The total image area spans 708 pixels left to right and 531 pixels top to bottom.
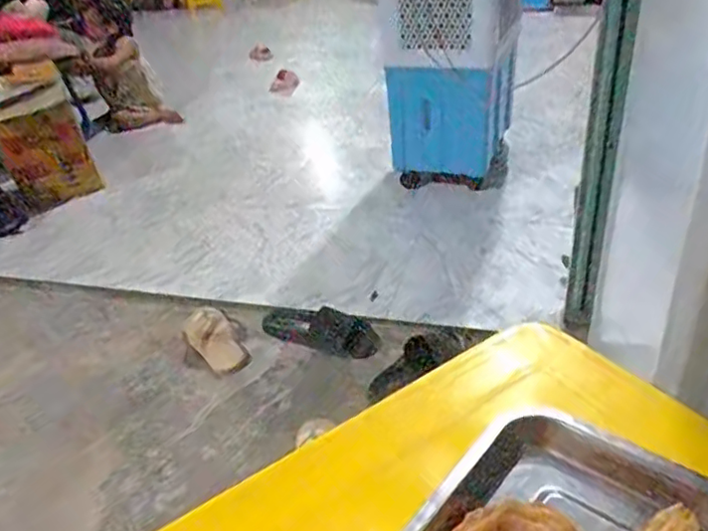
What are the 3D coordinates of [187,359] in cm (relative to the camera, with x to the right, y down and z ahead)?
(-39.5, 22.3, 144.1)

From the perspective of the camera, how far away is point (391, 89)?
1813 mm

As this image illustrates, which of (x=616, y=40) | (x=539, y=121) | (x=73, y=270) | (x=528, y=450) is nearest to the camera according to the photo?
(x=528, y=450)

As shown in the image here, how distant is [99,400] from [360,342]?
58.5 centimetres

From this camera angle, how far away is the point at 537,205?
1.84 meters

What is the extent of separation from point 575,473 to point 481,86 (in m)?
1.52

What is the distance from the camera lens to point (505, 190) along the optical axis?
194.1 cm

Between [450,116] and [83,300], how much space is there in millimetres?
1167

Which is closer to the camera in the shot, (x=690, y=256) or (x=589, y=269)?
(x=690, y=256)

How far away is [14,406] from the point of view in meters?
1.36

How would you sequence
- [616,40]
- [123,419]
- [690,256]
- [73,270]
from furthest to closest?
[73,270] > [123,419] > [616,40] > [690,256]

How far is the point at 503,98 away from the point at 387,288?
78.9 centimetres

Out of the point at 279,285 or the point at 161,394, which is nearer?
the point at 161,394

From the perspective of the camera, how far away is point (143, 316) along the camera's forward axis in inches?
62.09

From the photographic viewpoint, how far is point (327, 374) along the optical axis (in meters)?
1.27

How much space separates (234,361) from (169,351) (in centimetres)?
21.1

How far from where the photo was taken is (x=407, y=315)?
1.45 m

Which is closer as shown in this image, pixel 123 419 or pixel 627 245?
pixel 627 245

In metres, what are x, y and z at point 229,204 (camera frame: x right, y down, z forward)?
(-0.409, -0.200, 1.990)

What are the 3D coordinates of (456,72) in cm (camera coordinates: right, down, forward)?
(29.4, -55.3, 172.8)

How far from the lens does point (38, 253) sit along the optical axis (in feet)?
6.45

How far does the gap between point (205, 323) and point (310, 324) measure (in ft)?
0.94

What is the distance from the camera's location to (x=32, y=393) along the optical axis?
1361mm
